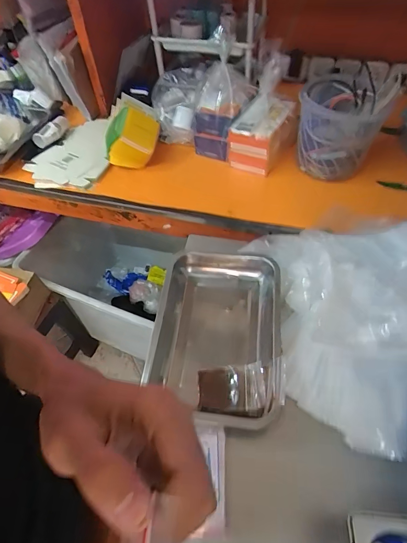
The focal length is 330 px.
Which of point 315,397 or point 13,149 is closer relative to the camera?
point 315,397

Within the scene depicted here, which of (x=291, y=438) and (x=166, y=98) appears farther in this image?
(x=166, y=98)

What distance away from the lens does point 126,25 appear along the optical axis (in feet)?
2.755

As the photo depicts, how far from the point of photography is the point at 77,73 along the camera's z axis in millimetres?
1014

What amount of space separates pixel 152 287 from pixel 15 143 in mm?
678

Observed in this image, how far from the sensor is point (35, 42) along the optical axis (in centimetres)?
103.2

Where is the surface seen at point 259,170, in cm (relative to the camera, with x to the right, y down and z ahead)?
(15.0, -26.9, 88.7)

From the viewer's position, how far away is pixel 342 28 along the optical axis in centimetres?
95.4

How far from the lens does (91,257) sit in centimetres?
164.6

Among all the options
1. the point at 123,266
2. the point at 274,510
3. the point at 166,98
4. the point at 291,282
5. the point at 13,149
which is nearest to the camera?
the point at 274,510

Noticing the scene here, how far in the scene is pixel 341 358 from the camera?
1.729 feet

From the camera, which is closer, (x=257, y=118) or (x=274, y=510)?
(x=274, y=510)

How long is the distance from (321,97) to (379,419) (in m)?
0.753

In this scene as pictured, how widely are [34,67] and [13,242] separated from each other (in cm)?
63.4

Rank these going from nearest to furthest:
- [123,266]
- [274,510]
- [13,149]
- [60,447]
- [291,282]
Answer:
1. [60,447]
2. [274,510]
3. [291,282]
4. [13,149]
5. [123,266]

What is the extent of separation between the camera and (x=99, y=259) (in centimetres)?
164.6

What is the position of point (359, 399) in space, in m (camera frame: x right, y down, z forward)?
(0.240, 0.197, 0.513)

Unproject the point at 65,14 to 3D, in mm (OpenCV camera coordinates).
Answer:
(-395, -734, 955)

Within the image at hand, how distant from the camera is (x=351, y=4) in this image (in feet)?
2.628

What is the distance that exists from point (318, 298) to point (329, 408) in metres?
0.176

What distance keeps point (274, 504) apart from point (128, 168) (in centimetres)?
81.7

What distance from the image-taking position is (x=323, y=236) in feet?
2.033

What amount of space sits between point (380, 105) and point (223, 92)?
1.340ft
